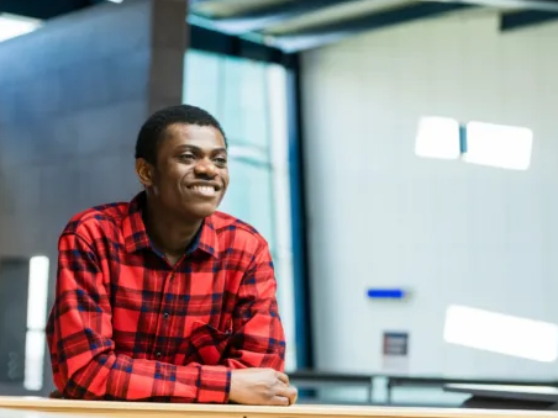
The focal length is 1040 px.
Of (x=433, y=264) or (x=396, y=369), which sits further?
(x=433, y=264)

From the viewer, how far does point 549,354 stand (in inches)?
516

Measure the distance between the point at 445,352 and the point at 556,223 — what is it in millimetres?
2210

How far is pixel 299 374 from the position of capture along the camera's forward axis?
11.9 meters

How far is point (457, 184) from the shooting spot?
45.7 ft

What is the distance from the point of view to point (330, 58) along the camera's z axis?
14.9 m

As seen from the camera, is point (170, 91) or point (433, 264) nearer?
point (170, 91)

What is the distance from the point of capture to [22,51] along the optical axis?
10051mm

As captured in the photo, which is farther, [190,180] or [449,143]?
[449,143]

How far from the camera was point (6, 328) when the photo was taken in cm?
971

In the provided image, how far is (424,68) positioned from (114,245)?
12027 millimetres

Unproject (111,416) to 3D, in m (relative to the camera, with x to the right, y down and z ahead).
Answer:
(-0.32, 0.40, 2.03)

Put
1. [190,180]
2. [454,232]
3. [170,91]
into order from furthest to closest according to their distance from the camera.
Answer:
[454,232] → [170,91] → [190,180]

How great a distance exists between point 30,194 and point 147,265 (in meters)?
7.20

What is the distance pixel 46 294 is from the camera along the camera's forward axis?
31.5ft

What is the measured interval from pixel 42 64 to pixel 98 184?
1.46 metres

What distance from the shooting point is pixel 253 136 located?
47.3 ft

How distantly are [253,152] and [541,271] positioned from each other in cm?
418

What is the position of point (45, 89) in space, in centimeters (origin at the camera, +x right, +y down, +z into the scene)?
(-219, -112, 983)

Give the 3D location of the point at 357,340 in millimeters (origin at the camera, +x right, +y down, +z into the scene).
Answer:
(1079, 1818, 14347)

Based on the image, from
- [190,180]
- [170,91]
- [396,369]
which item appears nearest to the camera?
[190,180]

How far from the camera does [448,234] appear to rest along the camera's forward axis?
13920mm

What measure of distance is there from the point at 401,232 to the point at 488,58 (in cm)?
264
